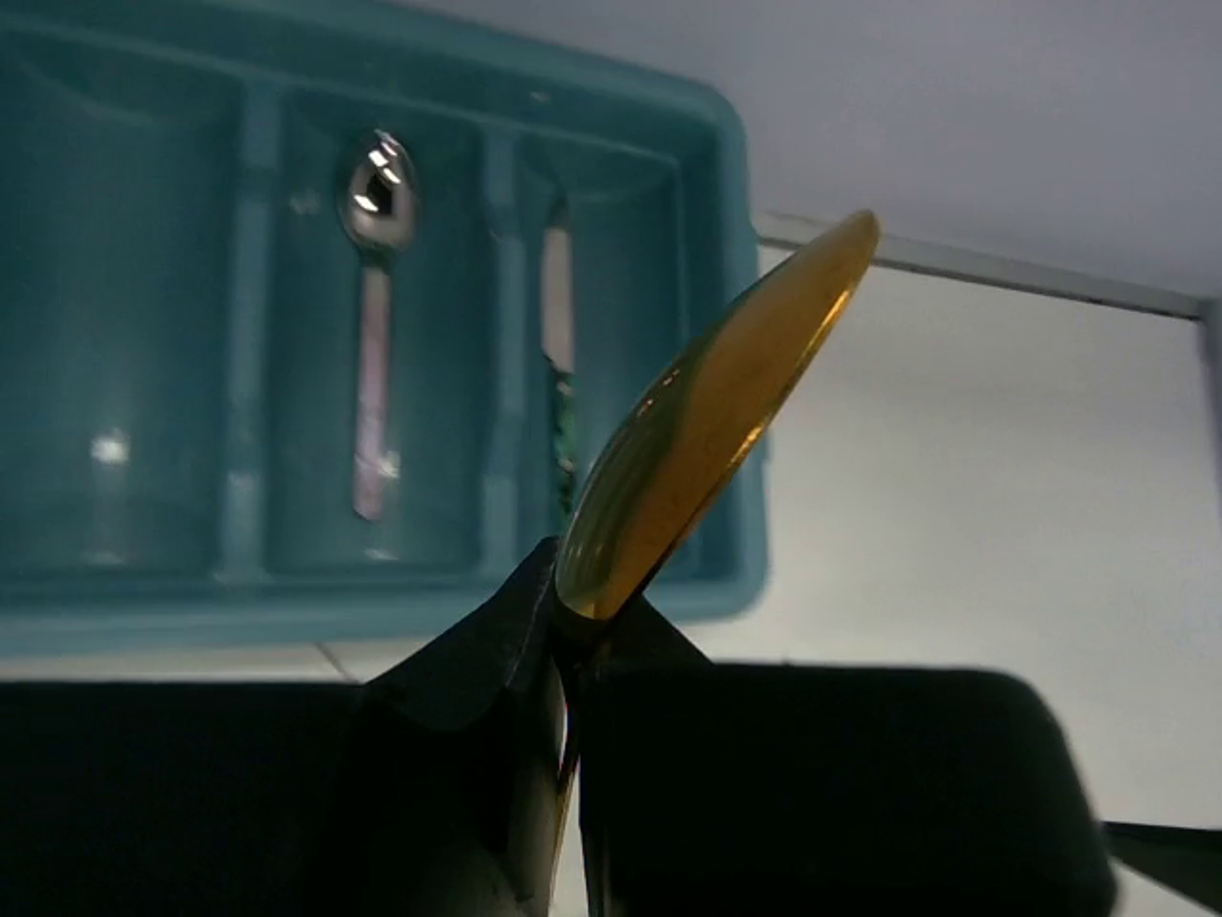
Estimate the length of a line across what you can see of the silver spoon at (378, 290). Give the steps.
Real size ~ 20.9 cm
Endpoints: (378, 130), (378, 516)
Size in pixels = 516 - 130 = 386 px
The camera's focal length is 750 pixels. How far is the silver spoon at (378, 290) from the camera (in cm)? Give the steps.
Depth = focal length * real size / size in pixels = 750 * 20.9 / 386 = 40.6 cm
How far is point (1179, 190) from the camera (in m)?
0.533
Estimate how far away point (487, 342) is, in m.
0.383
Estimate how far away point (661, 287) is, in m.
0.456
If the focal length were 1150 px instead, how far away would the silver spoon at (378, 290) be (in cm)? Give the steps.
Depth = focal length * real size / size in pixels = 1150 * 20.9 / 386 = 62.3 cm
